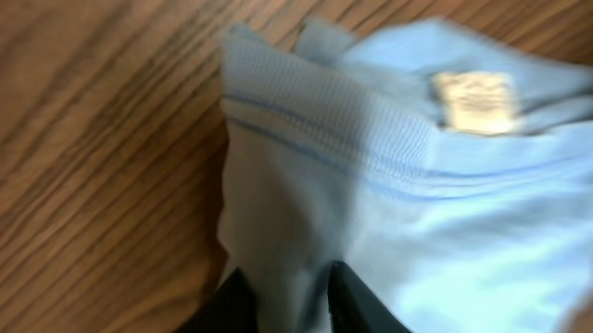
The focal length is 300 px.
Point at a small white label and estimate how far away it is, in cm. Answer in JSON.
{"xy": [476, 92], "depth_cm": 13.7}
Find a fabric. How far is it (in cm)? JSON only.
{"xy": [451, 212], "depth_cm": 14.6}
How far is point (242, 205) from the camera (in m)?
0.133
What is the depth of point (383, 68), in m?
0.131
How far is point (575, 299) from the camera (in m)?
0.178
